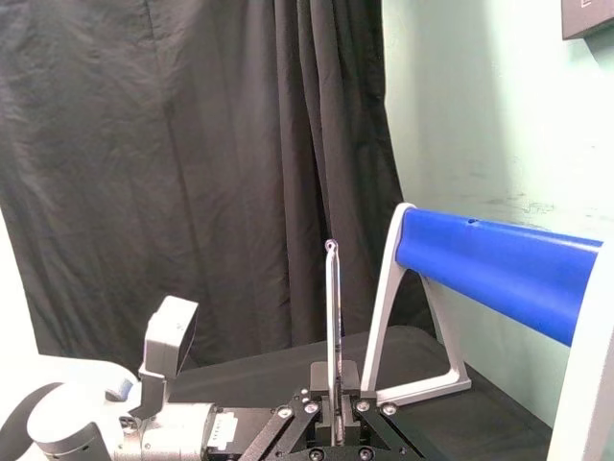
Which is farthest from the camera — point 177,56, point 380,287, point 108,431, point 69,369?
point 177,56

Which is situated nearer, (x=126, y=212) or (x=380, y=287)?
(x=380, y=287)

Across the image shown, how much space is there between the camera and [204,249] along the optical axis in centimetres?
121.1

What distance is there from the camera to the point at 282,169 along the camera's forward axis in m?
1.05

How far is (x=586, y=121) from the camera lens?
618 millimetres

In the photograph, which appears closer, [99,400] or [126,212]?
[99,400]

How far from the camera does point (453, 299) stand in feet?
3.65

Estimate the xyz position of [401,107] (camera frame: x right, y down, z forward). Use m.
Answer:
(0.295, -0.421, 1.225)

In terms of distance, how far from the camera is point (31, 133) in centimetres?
123.7

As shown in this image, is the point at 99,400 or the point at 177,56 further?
the point at 177,56

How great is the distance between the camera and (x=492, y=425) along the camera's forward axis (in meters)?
0.46

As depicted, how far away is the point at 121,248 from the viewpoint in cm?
125.8

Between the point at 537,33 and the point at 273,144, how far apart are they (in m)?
0.66

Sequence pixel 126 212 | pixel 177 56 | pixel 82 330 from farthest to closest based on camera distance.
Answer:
pixel 82 330 > pixel 126 212 > pixel 177 56

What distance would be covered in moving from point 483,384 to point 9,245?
1.54 metres

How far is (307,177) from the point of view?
3.229 feet

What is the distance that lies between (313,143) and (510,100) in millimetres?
443

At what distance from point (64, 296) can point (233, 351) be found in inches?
25.07

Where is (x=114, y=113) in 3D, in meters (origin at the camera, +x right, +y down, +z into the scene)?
(-0.618, -0.387, 1.181)

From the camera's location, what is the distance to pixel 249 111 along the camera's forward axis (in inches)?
43.58

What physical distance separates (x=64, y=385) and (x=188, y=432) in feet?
0.42

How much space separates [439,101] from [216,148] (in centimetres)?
65.7

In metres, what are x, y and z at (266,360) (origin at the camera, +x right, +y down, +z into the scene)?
(-0.081, 0.226, 0.687)
